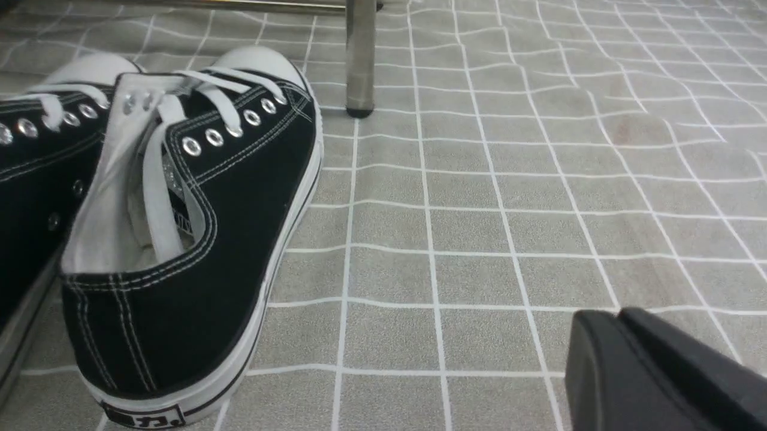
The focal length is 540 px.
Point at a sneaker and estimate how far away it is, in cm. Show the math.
Position in the image: (198, 198)
Opposite edges: (84, 200), (278, 264)
Span in pixels = sqrt((278 - 84)^2 + (264 - 200)^2) = 204 px
Physical span ≈ 9.3 cm
Distance from the camera = focal length * physical span / span in pixels = 540 * 9.3 / 204 = 24.6 cm
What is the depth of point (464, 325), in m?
0.275
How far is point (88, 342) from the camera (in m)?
0.190
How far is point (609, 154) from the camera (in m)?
0.399
